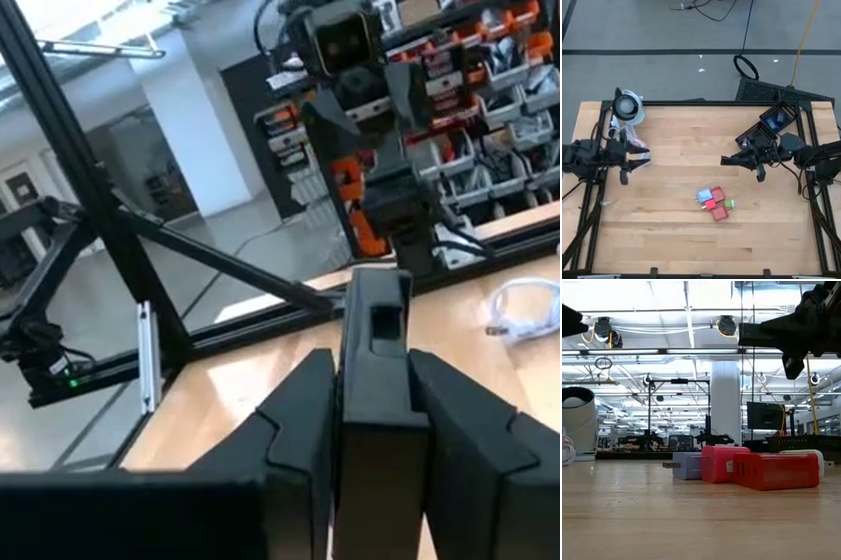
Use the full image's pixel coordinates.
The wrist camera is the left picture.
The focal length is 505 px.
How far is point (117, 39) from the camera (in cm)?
463.0
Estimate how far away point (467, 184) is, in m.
2.071
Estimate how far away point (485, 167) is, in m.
2.074
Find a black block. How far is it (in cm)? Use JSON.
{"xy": [377, 373], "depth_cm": 9.0}
